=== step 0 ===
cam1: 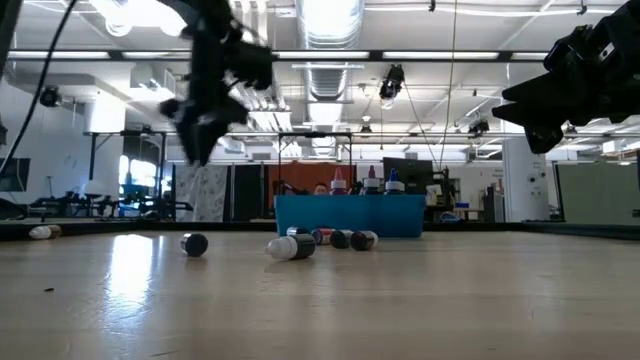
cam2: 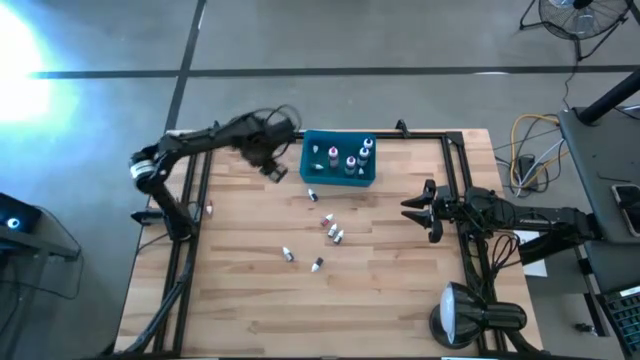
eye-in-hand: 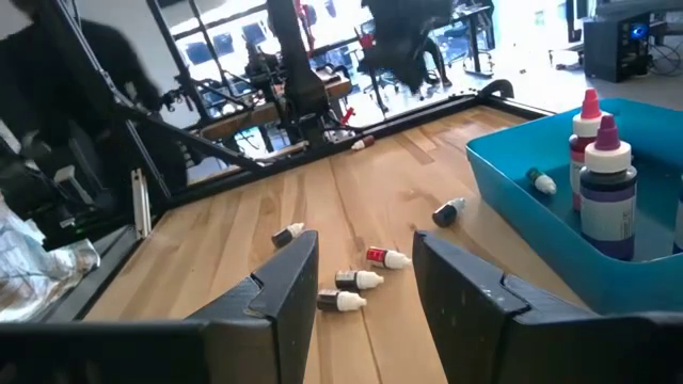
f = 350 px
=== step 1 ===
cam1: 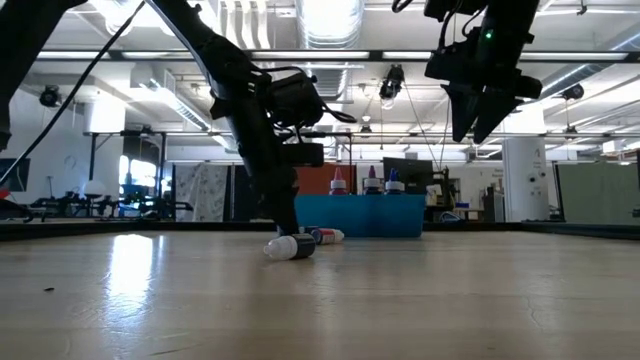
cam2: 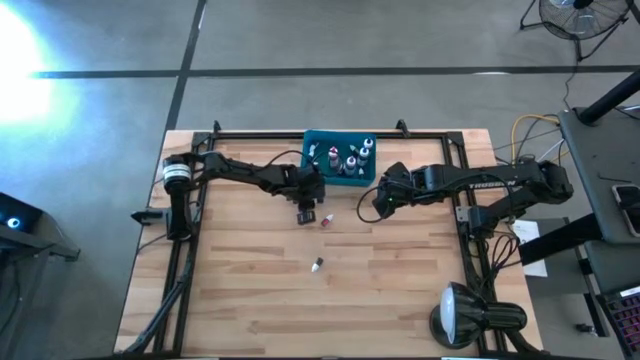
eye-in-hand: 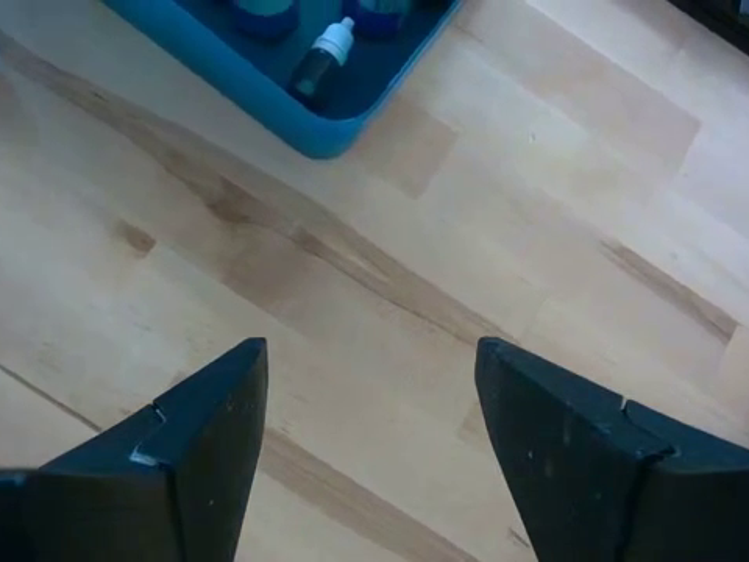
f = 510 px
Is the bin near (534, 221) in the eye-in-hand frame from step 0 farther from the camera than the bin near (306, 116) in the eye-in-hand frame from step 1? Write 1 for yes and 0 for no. 1
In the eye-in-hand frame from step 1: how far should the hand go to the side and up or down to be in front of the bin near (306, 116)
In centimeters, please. left: 2.3 cm; up: 4.6 cm
